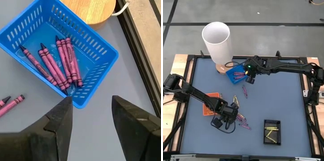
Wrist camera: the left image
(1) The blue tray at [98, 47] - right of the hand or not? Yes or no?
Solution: yes
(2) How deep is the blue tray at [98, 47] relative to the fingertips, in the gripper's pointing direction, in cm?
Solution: about 15.6 cm
